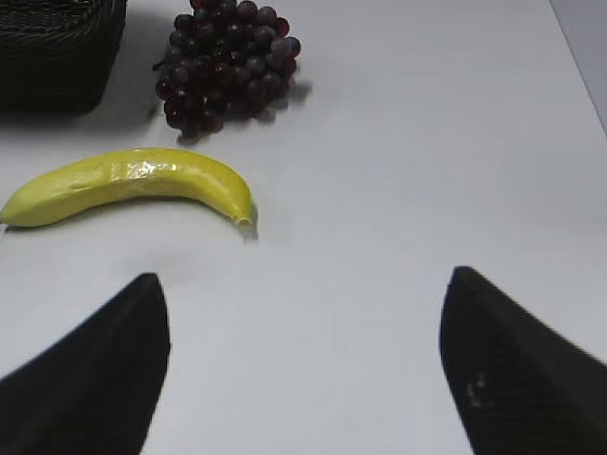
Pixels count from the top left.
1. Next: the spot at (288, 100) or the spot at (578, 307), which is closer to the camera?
the spot at (578, 307)
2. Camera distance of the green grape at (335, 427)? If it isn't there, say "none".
none
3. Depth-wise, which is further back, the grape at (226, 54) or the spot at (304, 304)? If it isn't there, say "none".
the grape at (226, 54)
